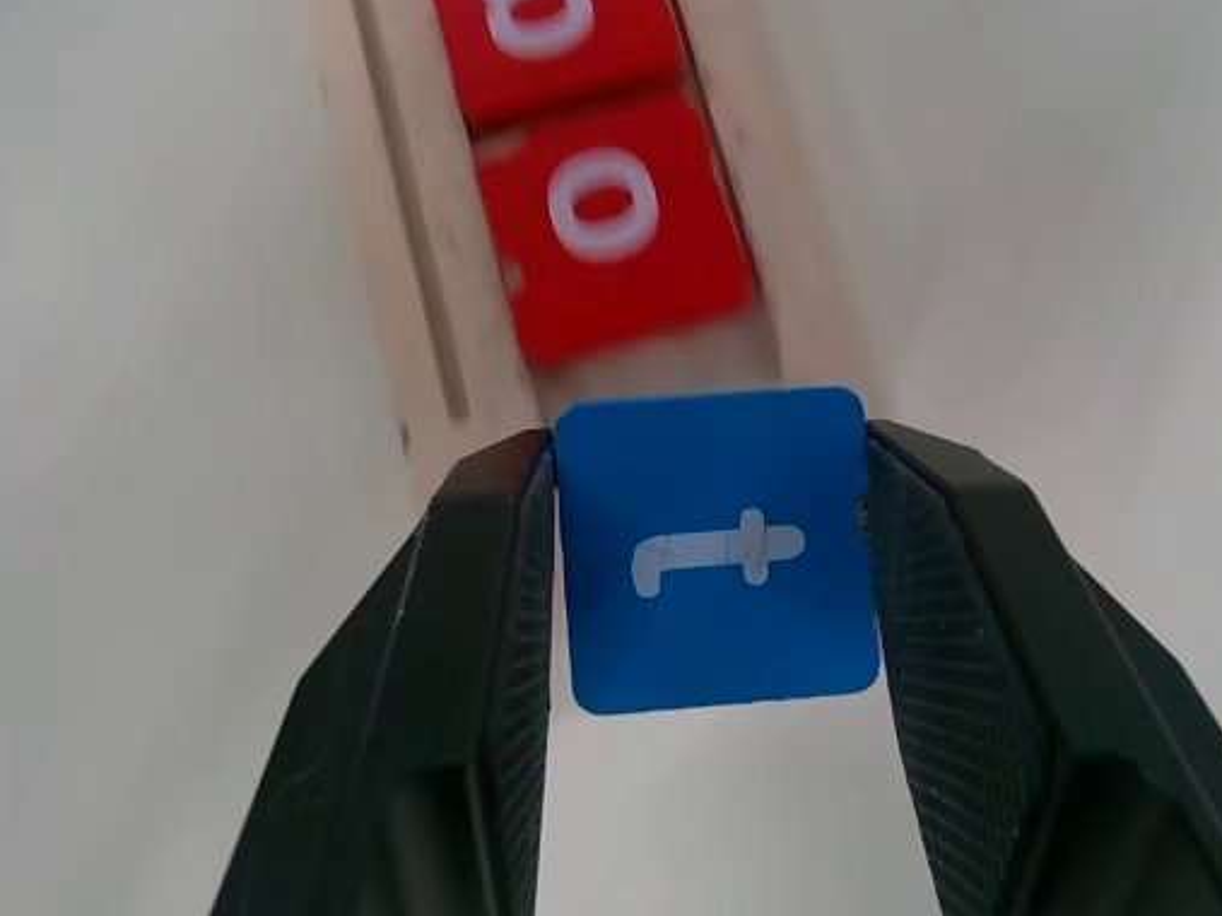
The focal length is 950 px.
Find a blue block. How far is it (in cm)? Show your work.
Position in the image: (741, 608)
Edge pixels: (707, 396), (727, 701)
Size in the image = √((727 − 707)² + (701 − 396)²) = 306 px
Real size ≈ 3.3 cm
Depth = focal length × real size / size in the image = 950 × 3.3 / 306 = 10.2 cm
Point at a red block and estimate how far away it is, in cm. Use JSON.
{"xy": [555, 6], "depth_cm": 12.4}
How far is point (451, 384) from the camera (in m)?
0.13
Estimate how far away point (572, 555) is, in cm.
9.8
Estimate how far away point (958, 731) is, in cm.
7.1
